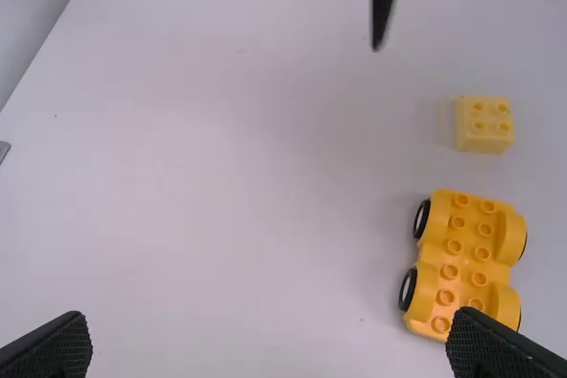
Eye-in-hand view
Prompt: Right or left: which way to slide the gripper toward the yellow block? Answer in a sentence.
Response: The side of the gripper that the yellow block is on is the right.

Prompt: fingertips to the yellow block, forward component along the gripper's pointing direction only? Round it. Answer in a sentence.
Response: Along the tool axis, the yellow block sits beyond the tool tip by 19 cm.

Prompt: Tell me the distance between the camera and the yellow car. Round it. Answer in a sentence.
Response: The range from the camera to the yellow car is 23 cm.

